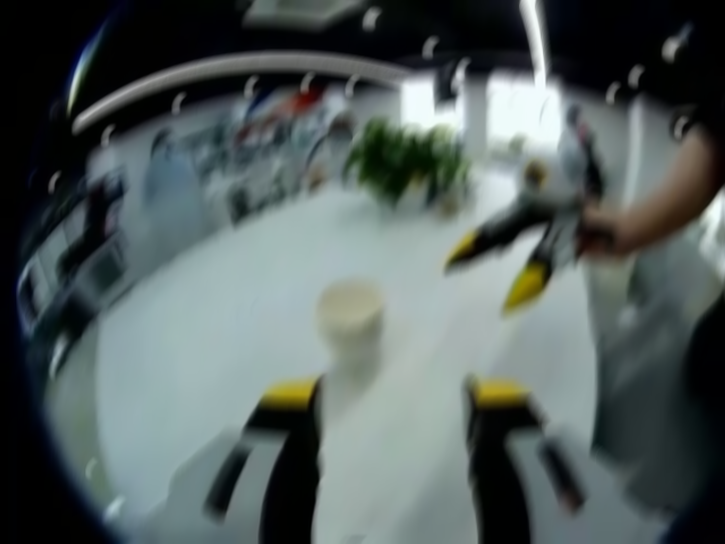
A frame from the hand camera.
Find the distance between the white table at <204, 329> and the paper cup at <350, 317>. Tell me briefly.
Approximately 355 mm.
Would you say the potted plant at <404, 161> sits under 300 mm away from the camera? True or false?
False.
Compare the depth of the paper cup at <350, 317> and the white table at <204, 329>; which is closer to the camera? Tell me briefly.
It looks like the paper cup is nearer.
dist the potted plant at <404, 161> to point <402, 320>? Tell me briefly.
Straight line: 452 mm.
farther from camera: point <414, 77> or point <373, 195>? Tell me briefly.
Probably point <414, 77>.
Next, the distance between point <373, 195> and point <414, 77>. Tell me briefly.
It comes to 5192 mm.
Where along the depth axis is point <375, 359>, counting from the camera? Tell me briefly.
Point <375, 359> sits about 315 mm away.
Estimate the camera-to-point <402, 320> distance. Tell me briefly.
That's 377 mm.
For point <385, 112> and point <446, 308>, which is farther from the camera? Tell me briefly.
Point <385, 112> sits farther back.
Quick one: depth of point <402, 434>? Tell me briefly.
About 225 mm.
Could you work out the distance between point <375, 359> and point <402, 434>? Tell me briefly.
It comes to 113 mm.
